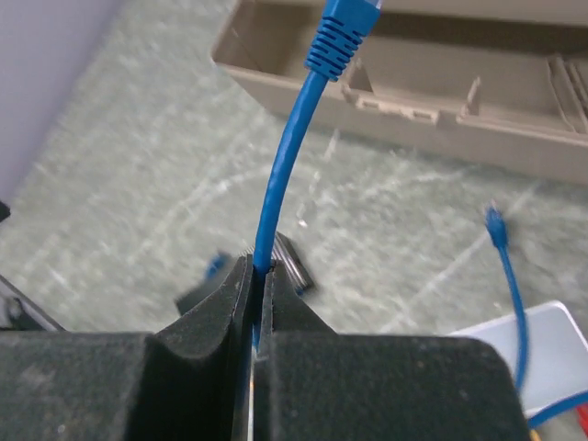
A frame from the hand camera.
Depth of the plug @ (336, 31) from the viewer? Its depth is about 4.4 inches.
Work out how far pixel (511, 215) is from the camera's viewpoint. Maybe 14.5 inches.
Tell me the distance from the viewpoint to pixel (235, 73). Pixel (235, 73) sits about 15.4 inches away.
Compute the depth of pixel (355, 190) in camera coordinates. 16.9 inches from the camera.
how far away is pixel (542, 131) from the plug @ (336, 31) Just about 8.9 inches.
Judge whether pixel (428, 85) lies more than 24 inches away from the camera. Return a boolean. false
What's the camera's distance to pixel (5, 100)? About 24.2 inches from the camera.
Tell me the distance from the viewpoint to pixel (542, 131). Looks like 10.8 inches.
